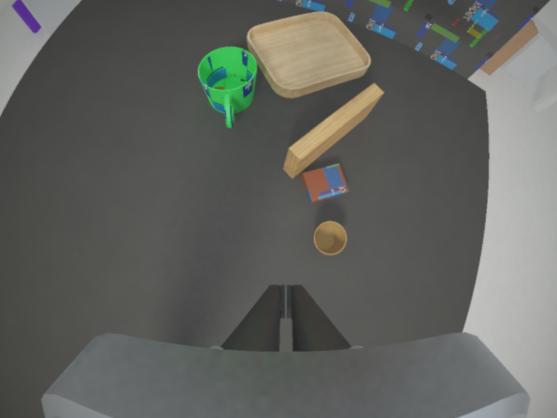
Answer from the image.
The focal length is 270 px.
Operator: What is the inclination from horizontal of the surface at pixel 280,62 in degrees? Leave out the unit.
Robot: 0
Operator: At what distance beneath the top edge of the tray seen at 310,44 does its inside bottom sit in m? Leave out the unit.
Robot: 0.02
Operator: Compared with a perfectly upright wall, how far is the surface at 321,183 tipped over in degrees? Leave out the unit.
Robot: 90
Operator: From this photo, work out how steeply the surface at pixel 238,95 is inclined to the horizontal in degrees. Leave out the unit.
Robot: 86
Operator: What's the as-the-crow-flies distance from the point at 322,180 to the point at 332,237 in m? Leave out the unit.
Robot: 0.09
